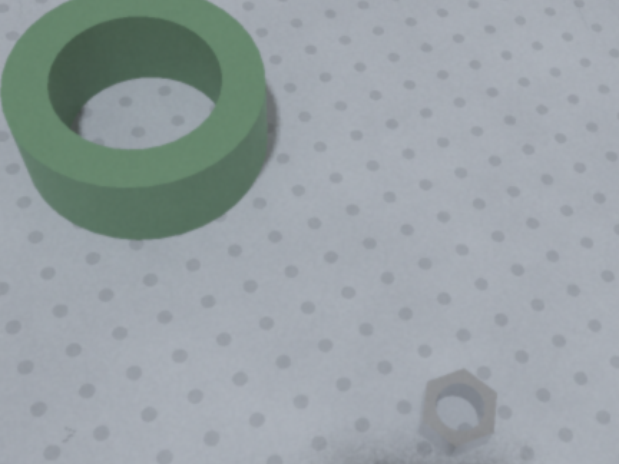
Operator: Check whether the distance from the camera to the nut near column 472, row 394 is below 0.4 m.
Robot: yep
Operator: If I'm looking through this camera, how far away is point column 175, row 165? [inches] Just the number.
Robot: 6.7
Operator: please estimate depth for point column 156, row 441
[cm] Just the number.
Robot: 16.5
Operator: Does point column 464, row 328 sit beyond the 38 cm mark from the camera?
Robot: nope
